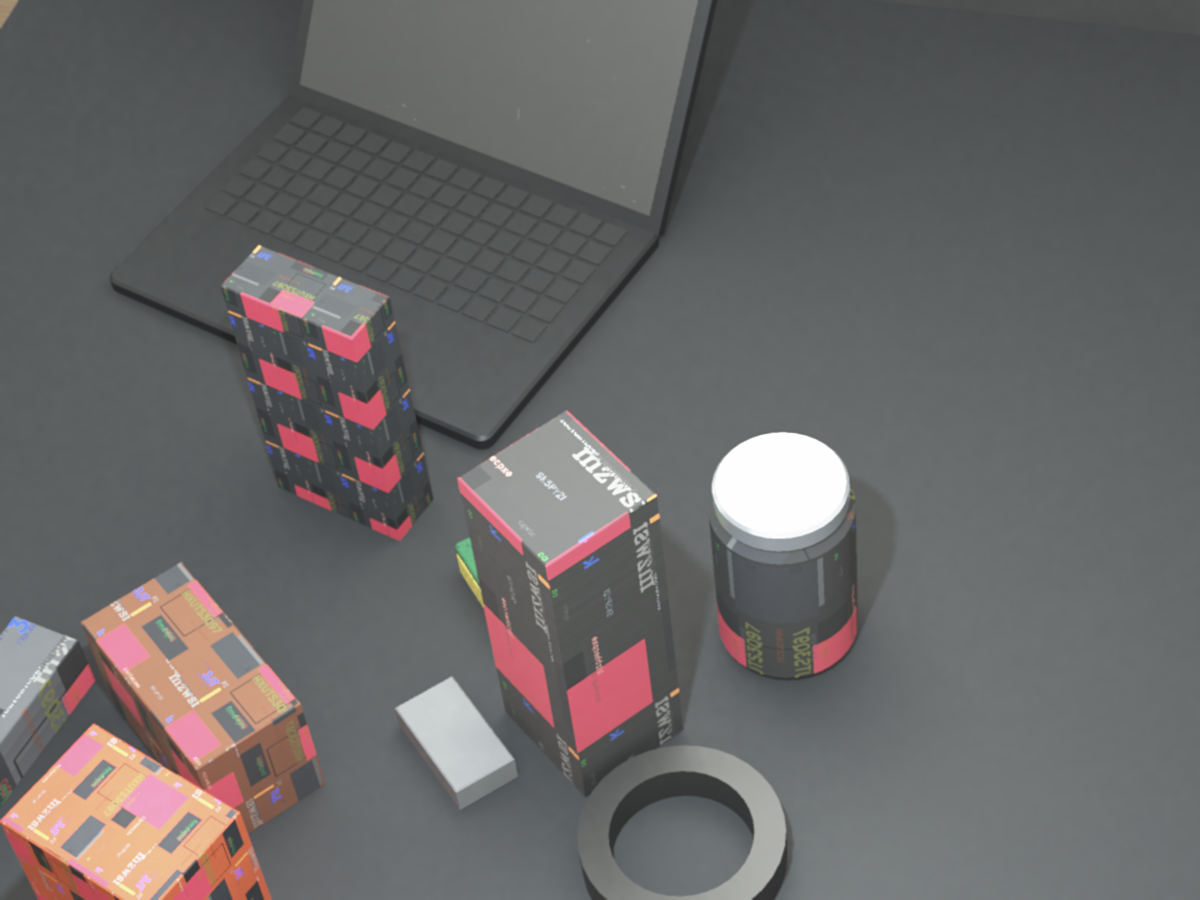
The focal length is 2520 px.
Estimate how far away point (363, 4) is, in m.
1.690
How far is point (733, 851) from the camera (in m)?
1.327
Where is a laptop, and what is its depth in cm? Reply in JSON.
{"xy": [454, 183], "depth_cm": 166.4}
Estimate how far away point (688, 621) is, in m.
1.428
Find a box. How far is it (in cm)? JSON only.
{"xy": [330, 390], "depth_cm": 140.4}
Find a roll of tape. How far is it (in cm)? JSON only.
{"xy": [678, 780], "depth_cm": 134.0}
